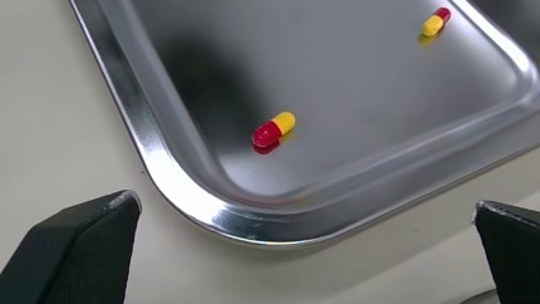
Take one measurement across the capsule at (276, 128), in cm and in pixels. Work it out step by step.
Actual size ~ 2.0 cm
Edge pixels: (253, 144), (294, 117)
Apparent size = sqrt((294 - 253)**2 + (144 - 117)**2) = 49 px
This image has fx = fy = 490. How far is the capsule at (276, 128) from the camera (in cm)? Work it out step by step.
Depth = focal length * actual size / apparent size = 490 * 2.0 / 49 = 20.0 cm
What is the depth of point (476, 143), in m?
0.176
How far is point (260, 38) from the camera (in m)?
0.227
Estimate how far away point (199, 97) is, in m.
0.206
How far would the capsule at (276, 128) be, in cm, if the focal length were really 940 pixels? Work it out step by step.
Depth = focal length * actual size / apparent size = 940 * 2.0 / 49 = 38.4 cm
